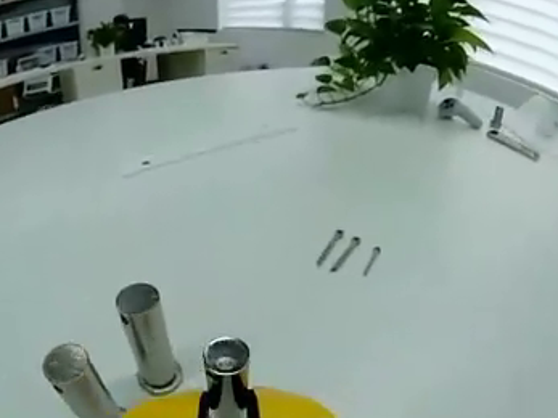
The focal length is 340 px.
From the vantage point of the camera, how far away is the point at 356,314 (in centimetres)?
22.1

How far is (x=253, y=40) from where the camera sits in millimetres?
3498

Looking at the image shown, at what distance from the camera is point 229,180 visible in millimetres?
380

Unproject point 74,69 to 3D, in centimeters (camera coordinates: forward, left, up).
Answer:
(220.7, 155.8, 116.3)

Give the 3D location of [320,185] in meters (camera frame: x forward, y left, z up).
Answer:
(0.387, -0.048, 0.027)

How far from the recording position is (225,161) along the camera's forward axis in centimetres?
42.8

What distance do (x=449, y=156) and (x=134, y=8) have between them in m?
5.413

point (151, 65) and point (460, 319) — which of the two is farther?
point (151, 65)

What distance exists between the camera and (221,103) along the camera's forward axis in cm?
70.7

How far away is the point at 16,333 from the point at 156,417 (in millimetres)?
169

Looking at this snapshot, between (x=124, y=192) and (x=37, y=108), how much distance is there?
440.9 centimetres

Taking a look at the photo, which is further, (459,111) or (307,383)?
(459,111)

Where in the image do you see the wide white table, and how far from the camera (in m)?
[457, 381], 0.175 m

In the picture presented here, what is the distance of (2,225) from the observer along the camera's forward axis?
27.2 centimetres

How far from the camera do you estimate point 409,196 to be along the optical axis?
383 millimetres

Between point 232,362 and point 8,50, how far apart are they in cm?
520.7

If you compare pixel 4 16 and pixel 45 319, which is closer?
pixel 45 319

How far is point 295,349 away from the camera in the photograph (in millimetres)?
193
